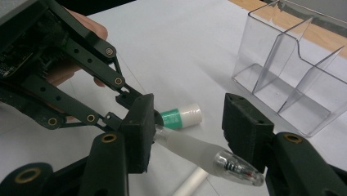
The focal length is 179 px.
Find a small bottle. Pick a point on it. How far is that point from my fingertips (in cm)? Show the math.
Where the fingertips would meet: at (187, 108), depth ~ 11.2 cm
Small bottle: at (183, 117), depth ~ 20.9 cm
Ahead = object depth - fingertip depth = 20.9 - 11.2 = 9.7 cm
Right of the fingertips ~ 0.3 cm
Down from the fingertips ~ 1.6 cm
Straight-line distance = sqrt(ahead**2 + right**2 + down**2) = sqrt(9.7**2 + 0.3**2 + 1.6**2) = 9.8 cm
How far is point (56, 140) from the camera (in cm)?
22.7
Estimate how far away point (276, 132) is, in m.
0.21
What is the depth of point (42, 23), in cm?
10.8
